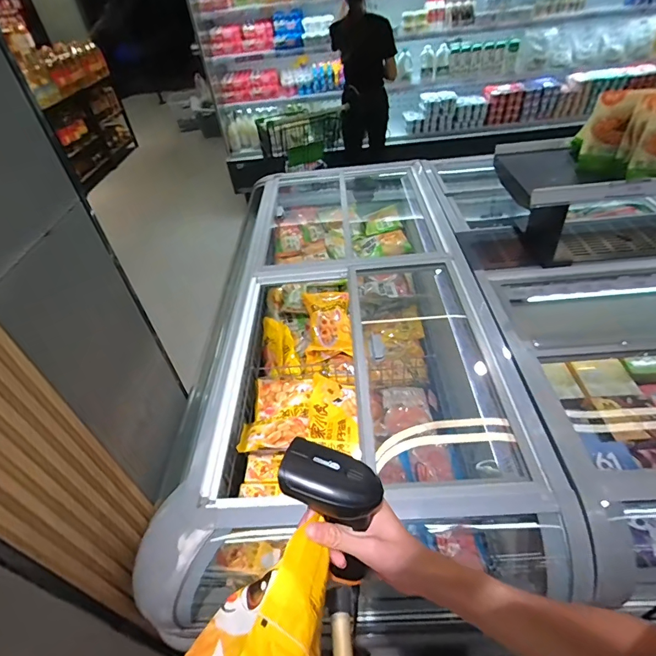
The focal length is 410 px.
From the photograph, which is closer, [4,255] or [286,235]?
[4,255]

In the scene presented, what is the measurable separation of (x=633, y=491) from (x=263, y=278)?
1062 millimetres

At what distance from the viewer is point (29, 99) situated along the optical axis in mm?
675

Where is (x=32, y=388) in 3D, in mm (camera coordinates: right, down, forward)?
(-441, 90, 615)

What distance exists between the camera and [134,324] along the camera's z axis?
0.93m

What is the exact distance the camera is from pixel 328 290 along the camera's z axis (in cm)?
165.0

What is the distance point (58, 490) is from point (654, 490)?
1.02m

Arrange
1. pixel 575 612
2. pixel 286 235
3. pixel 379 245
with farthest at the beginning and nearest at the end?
pixel 286 235 → pixel 379 245 → pixel 575 612

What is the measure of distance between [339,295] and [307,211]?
0.72 m

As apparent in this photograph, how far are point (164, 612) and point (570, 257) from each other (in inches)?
55.16

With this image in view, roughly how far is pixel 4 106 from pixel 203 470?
2.364 feet

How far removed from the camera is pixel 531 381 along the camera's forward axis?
89.2 cm

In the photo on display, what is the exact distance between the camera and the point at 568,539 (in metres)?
0.71

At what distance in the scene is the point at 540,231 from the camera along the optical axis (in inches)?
52.19

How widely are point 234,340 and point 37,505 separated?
61.5cm

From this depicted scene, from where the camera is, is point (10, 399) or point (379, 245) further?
point (379, 245)

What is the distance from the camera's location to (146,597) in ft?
2.47

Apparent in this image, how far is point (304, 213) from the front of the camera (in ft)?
6.80

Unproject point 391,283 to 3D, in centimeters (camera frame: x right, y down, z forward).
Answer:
(25.0, -17.8, 163.5)

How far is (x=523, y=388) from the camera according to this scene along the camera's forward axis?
880mm

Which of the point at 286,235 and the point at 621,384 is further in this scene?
the point at 286,235

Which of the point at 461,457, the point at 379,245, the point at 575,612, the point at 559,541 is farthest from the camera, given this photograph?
the point at 379,245

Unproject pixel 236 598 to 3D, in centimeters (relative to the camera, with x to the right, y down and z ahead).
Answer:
(-8.3, 24.4, 37.2)
